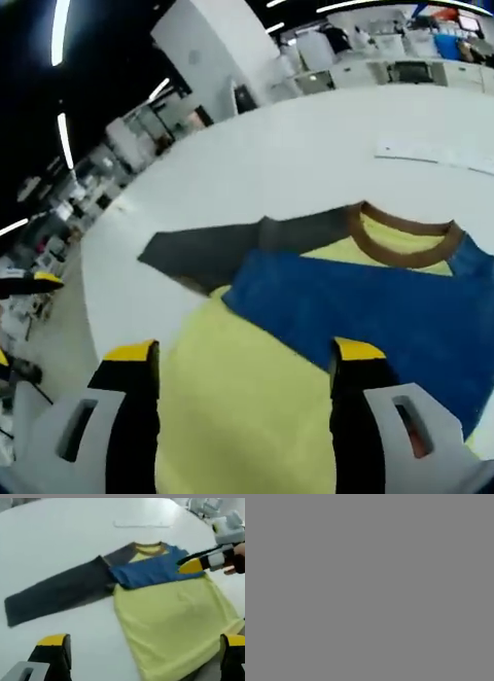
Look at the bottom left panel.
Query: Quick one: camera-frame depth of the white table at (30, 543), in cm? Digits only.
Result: 42
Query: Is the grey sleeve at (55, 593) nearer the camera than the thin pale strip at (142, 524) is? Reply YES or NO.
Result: YES.
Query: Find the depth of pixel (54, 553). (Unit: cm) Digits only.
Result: 40
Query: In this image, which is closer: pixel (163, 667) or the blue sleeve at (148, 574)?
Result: pixel (163, 667)
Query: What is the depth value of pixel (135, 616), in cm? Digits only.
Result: 30
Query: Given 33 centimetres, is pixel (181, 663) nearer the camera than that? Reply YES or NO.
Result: YES.
